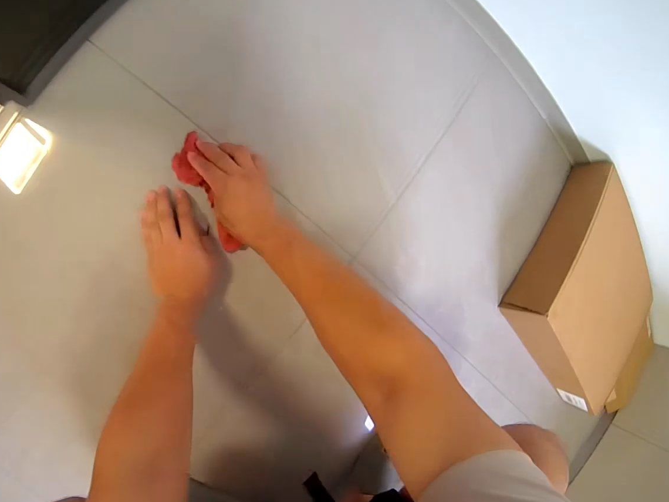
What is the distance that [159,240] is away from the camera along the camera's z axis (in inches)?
17.36

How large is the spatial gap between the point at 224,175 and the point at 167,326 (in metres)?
0.203

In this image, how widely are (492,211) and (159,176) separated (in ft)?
1.937

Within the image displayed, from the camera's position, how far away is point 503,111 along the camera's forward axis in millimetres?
639

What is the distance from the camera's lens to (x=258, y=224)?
0.440 meters

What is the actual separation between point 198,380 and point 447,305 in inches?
17.53

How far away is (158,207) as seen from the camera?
44.5 centimetres

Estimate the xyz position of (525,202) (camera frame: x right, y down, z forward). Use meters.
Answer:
(0.407, -0.096, 0.681)

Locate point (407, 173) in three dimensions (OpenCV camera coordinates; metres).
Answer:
(0.125, -0.129, 0.590)

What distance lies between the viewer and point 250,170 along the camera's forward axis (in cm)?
45.6

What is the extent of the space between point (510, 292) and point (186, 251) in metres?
0.599

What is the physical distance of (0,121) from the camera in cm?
35.9

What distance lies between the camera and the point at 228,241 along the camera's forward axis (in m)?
0.494

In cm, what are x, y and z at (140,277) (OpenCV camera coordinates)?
(-26.8, 4.0, 45.1)

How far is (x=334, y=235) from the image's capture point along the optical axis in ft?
1.834

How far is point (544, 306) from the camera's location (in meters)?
0.580

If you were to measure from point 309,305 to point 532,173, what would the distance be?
0.585 meters
